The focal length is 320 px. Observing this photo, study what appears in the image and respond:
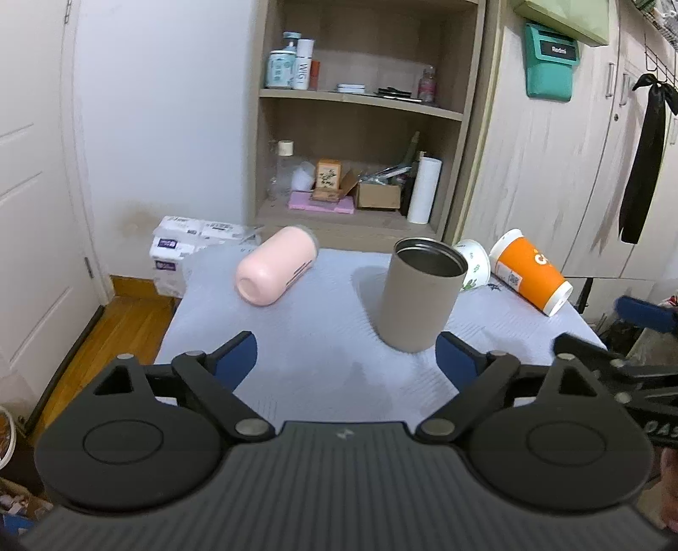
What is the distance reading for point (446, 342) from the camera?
13.4 cm

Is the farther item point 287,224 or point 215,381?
point 287,224

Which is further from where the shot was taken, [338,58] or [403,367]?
[338,58]

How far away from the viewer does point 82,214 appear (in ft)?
3.308

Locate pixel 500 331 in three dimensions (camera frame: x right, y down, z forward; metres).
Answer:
(0.207, 0.092, 0.372)

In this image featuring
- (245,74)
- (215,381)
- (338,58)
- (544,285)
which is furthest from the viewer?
(245,74)

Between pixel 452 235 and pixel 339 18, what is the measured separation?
709 millimetres

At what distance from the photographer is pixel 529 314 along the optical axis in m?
0.409

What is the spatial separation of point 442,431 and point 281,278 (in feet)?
1.012

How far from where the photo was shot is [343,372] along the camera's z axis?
11.60 inches

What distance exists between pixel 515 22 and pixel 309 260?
66.3 cm

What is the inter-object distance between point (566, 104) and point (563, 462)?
0.817 meters

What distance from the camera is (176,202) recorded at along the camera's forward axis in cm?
109.9

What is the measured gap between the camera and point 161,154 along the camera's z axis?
0.996 metres

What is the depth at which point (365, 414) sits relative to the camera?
0.254 metres

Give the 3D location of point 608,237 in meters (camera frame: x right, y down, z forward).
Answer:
(0.841, -0.075, 0.737)

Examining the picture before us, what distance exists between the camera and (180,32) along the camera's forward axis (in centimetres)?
76.7

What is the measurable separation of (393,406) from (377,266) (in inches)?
9.49

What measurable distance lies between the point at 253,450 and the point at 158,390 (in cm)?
5.3

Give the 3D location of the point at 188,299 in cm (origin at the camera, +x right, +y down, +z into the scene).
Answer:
(-18.8, 4.6, 35.4)

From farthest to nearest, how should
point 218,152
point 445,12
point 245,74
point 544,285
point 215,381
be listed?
point 218,152 → point 245,74 → point 445,12 → point 544,285 → point 215,381

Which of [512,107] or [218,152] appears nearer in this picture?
[512,107]

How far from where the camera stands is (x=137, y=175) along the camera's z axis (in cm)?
102.3
